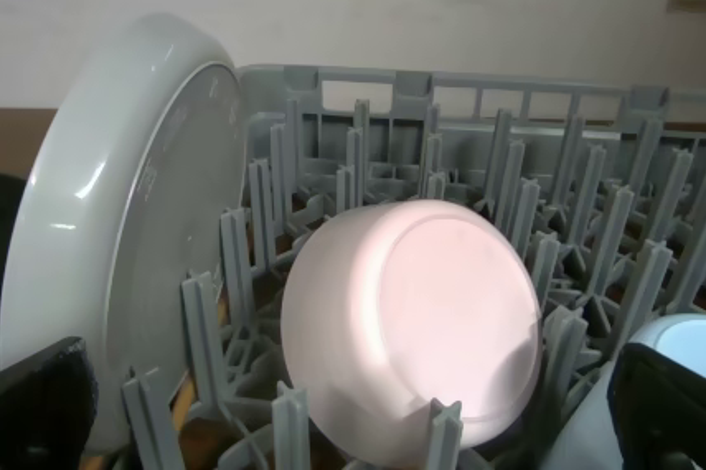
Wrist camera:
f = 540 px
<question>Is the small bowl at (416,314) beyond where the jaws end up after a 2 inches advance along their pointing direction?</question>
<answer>yes</answer>
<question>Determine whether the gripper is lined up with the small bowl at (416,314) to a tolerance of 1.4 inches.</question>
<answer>no</answer>
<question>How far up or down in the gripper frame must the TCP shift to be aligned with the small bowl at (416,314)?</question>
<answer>2.9 inches down</answer>
